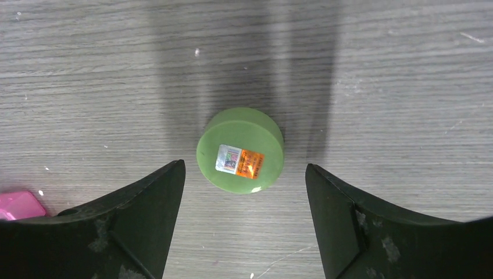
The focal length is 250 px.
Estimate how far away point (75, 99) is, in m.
0.150
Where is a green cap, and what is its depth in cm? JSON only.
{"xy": [240, 146], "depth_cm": 13.6}
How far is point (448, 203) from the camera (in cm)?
16.4
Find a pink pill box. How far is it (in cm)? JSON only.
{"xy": [21, 206], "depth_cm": 18.5}
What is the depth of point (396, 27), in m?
0.116
